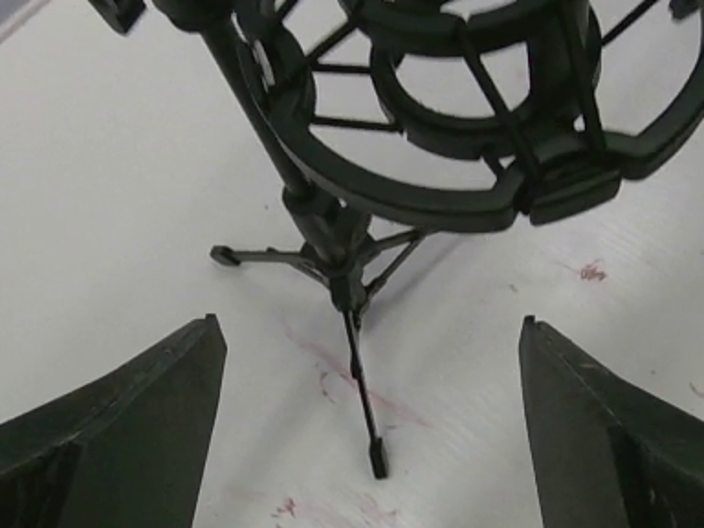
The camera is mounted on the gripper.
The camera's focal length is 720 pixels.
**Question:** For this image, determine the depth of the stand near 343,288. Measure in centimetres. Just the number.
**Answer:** 36.8

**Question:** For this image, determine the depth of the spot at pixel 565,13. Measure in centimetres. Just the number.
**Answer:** 12.5

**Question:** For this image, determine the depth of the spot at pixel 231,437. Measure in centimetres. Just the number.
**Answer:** 43.6

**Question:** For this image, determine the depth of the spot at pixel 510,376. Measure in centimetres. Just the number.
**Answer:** 42.1

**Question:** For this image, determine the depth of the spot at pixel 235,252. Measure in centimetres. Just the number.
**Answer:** 47.5

